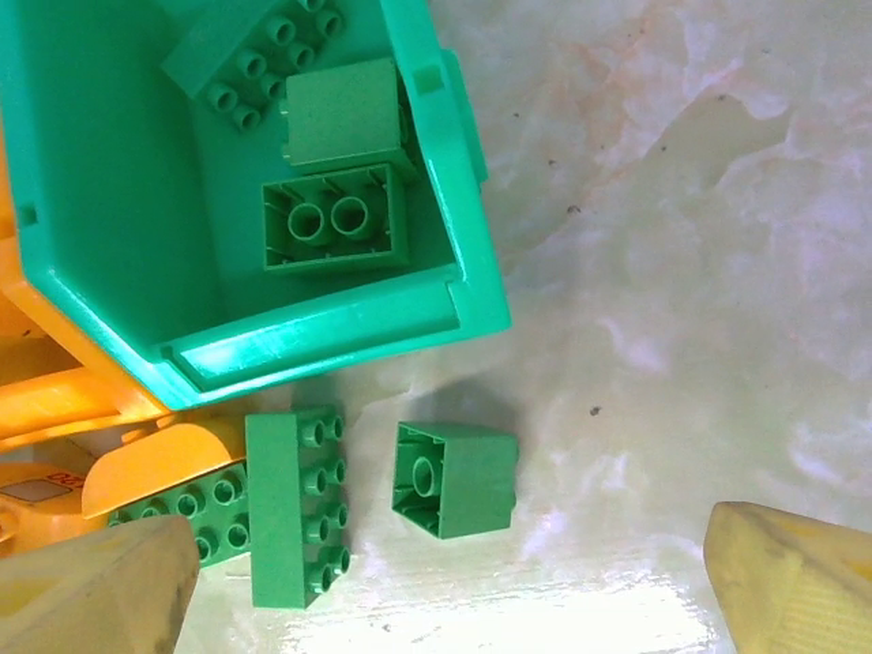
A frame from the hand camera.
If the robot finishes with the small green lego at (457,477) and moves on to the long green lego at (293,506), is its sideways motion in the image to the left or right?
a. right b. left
b
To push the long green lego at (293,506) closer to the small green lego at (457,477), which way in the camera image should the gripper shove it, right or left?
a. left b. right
b
